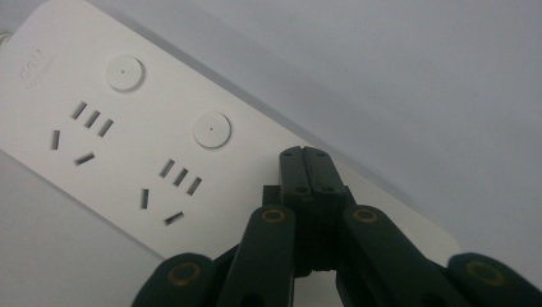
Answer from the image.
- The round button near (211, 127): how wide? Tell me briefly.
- Around 14 mm, I'd say.
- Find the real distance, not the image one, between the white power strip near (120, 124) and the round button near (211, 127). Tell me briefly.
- Around 35 mm.
